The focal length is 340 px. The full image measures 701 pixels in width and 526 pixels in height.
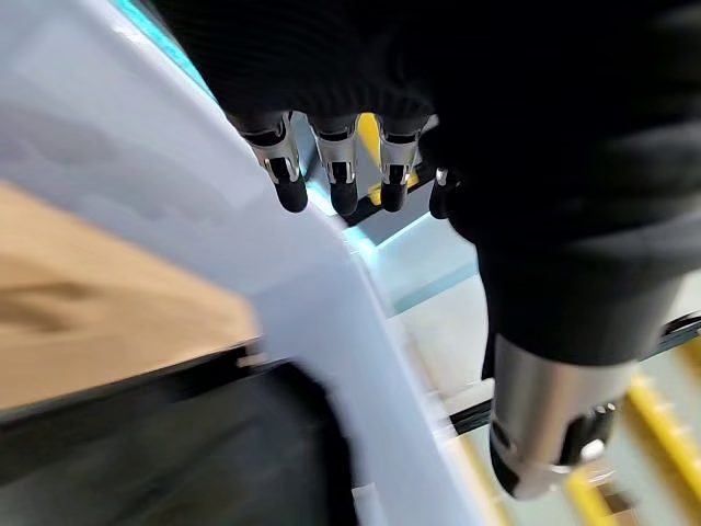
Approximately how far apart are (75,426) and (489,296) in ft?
0.64

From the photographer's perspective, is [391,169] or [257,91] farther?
[391,169]

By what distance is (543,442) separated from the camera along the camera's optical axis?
7.3 centimetres

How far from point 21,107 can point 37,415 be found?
234 millimetres

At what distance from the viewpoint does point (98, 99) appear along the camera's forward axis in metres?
0.26

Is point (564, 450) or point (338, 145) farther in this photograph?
point (338, 145)

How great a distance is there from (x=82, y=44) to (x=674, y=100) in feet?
1.09

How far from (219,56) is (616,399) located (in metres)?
0.10

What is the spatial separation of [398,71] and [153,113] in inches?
11.96

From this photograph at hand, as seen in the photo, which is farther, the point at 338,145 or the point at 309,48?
the point at 338,145

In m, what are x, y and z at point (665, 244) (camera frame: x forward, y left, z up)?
(0.049, -0.044, 0.005)

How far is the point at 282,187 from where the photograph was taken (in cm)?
17.5

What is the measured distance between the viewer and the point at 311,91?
0.08m

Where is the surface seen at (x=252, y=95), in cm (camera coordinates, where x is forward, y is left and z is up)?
(8.1, 2.5, 4.4)

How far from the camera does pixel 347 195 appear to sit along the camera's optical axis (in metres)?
0.20

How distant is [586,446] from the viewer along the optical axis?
2.83 inches

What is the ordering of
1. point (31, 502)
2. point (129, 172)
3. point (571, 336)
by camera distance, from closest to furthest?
point (571, 336) → point (31, 502) → point (129, 172)

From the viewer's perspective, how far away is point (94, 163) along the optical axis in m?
0.30

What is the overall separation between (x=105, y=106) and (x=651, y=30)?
1.127ft

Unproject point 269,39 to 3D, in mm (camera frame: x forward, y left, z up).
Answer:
(64, 17, 45)

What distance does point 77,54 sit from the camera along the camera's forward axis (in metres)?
0.24

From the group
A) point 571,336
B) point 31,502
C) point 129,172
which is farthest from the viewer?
point 129,172

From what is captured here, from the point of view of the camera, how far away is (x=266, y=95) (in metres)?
0.08
